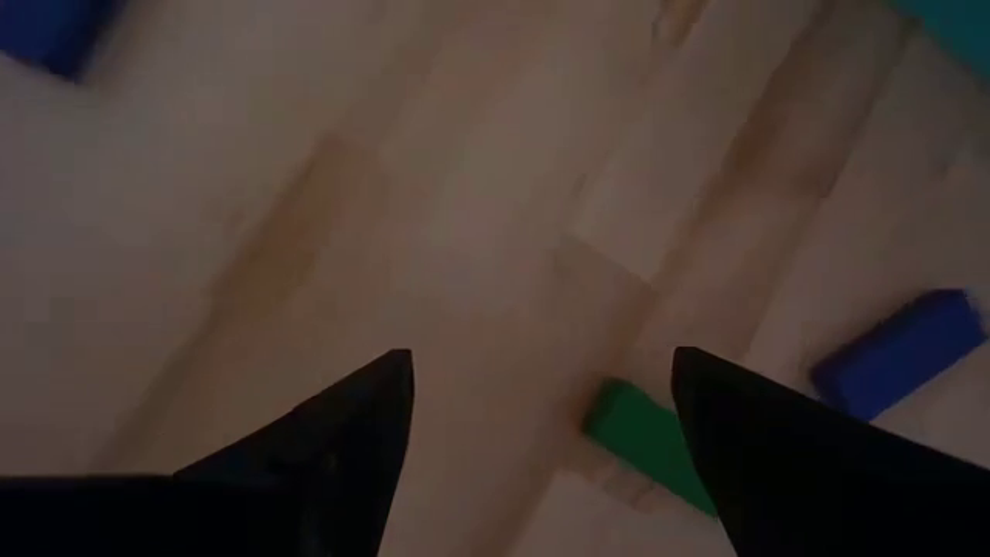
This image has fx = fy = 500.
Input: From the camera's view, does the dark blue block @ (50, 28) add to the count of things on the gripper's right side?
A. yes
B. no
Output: B.
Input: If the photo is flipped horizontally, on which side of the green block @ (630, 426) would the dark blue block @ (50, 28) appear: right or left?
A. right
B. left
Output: A.
